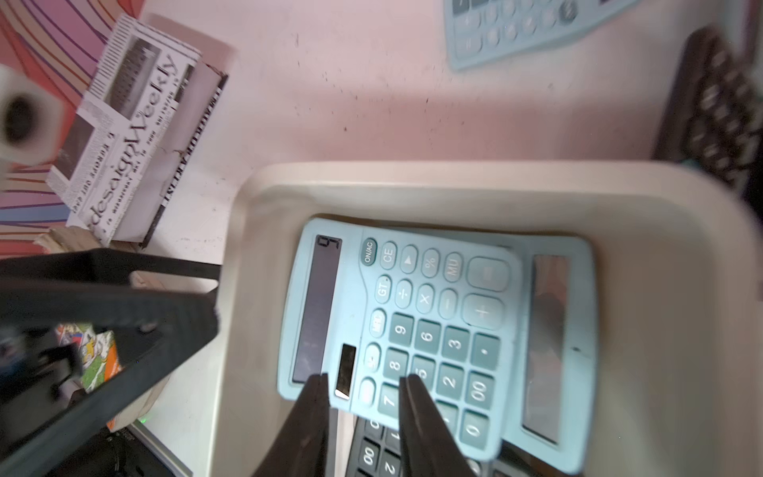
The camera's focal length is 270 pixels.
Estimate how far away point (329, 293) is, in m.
0.190
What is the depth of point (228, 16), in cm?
36.2
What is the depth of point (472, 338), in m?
0.161
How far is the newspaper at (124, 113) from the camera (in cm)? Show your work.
Actual span ≈ 24.7 cm
Endpoints: (77, 216), (162, 32)
Span in the image = √((162 - 77)² + (216 - 32)²) = 203 px
Distance from the camera = focal length · actual span / span in the image = 270 · 24.7 / 203 = 32.9 cm
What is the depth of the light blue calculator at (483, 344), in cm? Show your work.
Actual span ≈ 19.2 cm
Endpoints: (283, 320), (596, 358)
Span in the image = √((596 - 283)² + (358 - 320)²) = 315 px
Distance from the camera = focal length · actual span / span in the image = 270 · 19.2 / 315 = 16.5 cm
